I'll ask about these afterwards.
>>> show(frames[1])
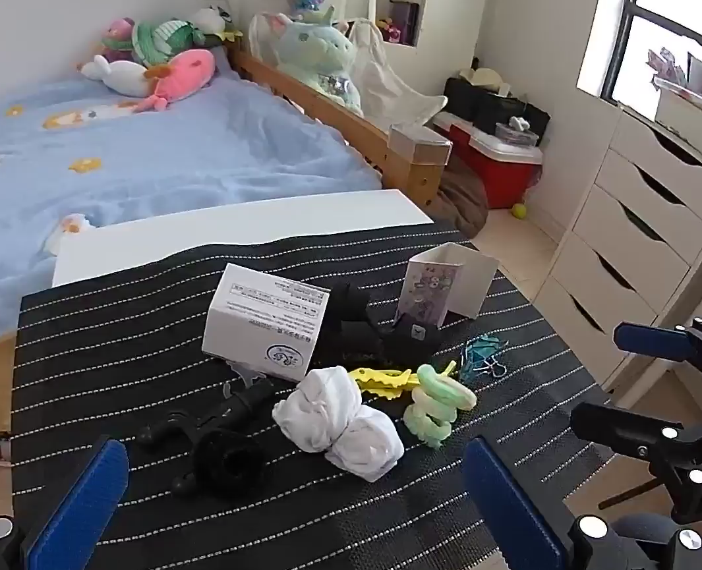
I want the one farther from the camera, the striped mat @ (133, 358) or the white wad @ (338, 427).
striped mat
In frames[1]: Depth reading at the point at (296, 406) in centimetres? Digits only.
20.4
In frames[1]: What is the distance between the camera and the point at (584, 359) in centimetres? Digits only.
97.2
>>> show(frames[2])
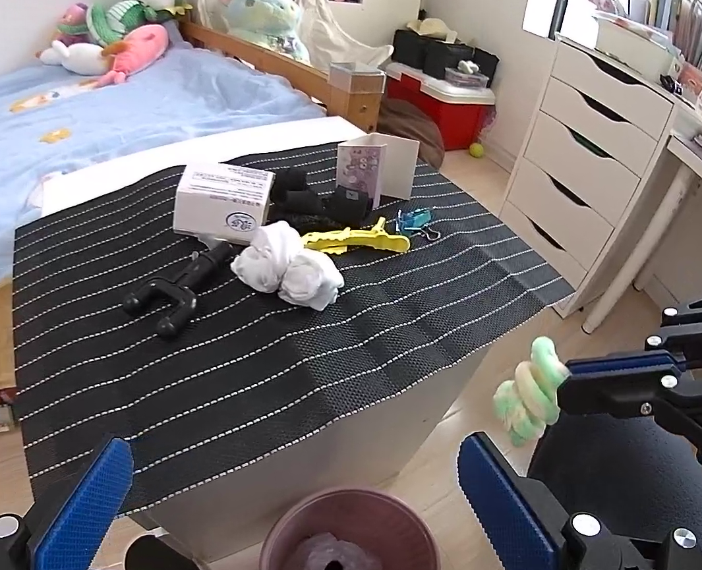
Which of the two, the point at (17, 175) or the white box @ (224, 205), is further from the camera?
point at (17, 175)
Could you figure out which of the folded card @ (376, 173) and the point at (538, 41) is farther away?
point at (538, 41)
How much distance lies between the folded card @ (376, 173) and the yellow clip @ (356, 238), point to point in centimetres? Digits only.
6.8
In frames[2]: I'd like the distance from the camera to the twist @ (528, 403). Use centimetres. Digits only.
15.8
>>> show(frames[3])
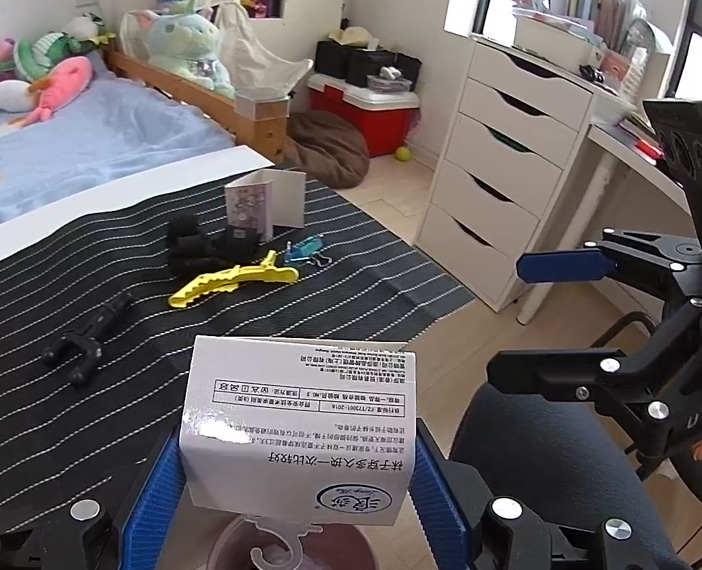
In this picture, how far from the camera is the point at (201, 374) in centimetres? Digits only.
10.1
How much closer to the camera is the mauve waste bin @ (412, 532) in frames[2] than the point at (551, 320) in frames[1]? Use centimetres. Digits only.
63.8
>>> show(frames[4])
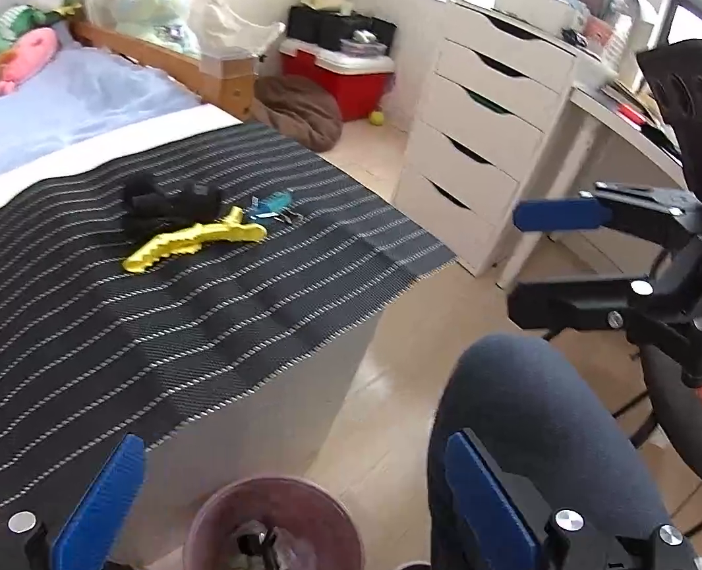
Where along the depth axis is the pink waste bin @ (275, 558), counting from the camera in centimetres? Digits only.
49.9
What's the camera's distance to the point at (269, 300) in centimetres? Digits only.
26.6
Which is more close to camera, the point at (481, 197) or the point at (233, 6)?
point at (481, 197)
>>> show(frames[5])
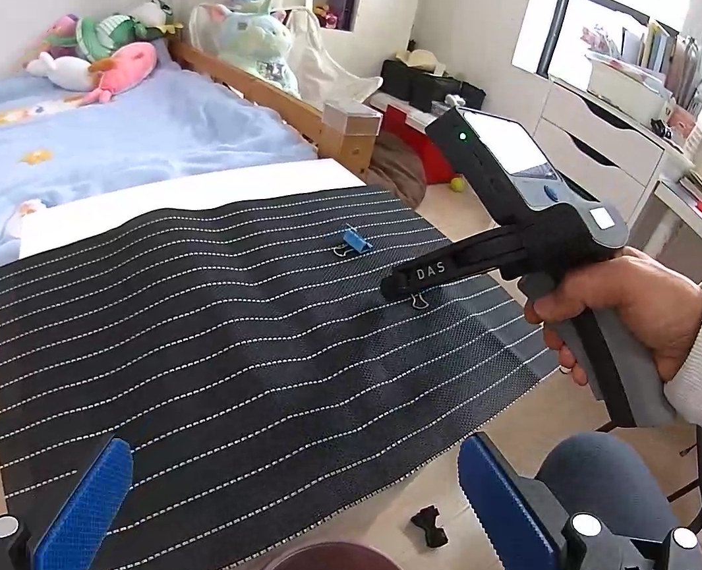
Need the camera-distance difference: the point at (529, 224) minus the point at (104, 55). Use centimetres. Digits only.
-73.2
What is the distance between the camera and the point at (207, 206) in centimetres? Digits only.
38.1
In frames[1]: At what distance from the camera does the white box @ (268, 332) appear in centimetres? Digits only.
22.5
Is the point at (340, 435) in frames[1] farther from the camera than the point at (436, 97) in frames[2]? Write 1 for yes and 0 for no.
0
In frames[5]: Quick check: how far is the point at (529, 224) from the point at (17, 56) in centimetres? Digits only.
157.5
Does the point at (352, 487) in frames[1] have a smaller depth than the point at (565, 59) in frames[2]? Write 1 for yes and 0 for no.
1
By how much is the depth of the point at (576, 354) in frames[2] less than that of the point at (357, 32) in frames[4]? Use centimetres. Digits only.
43.7
